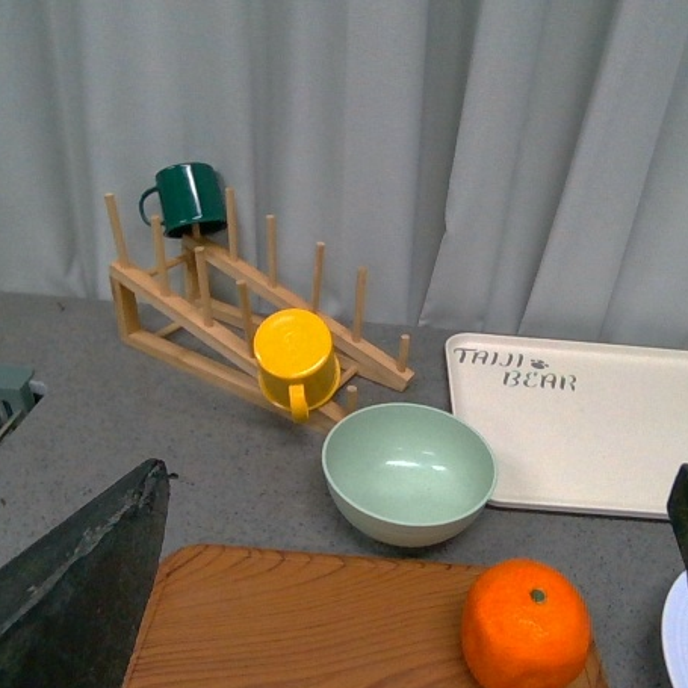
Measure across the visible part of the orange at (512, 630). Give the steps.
Physical size ≈ 7.2 cm
Opposite edges: (461, 630), (590, 630)
Size in the image = 590 − 461 = 129 px
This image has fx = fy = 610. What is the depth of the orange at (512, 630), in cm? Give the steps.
Depth = focal length × physical size ÷ size in the image = 610 × 7.2 ÷ 129 = 34.0 cm
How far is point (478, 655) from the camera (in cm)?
34.5
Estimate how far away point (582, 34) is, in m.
0.589
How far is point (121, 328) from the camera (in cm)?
68.1
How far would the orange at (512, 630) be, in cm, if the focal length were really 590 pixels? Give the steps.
Depth = focal length × physical size ÷ size in the image = 590 × 7.2 ÷ 129 = 32.9 cm
